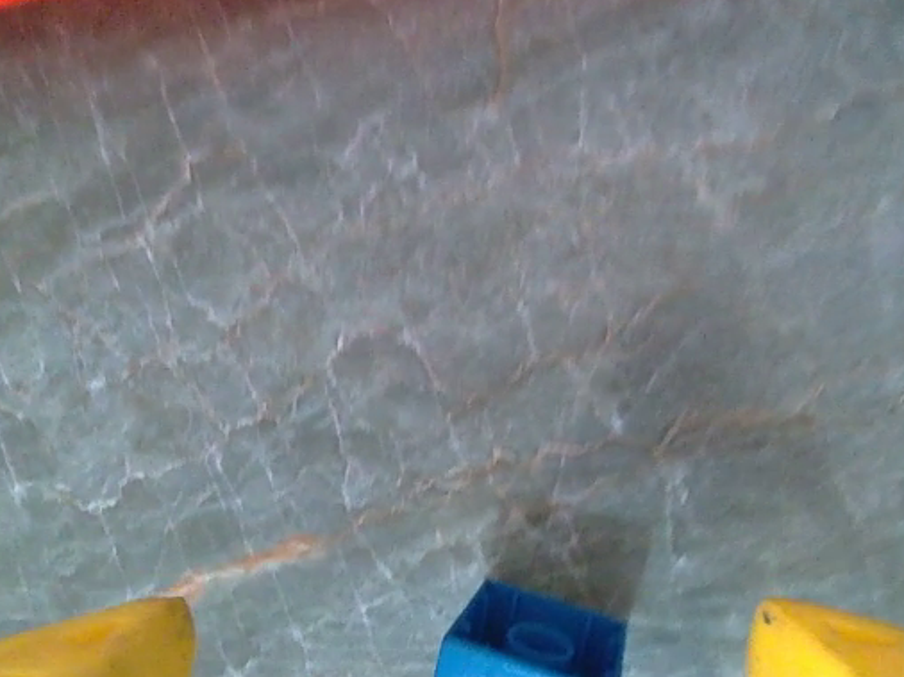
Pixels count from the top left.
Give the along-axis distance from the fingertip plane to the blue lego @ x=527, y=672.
0.6 in
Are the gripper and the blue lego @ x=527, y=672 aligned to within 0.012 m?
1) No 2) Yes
1
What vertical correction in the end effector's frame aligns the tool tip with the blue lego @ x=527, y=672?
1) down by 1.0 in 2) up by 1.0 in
1
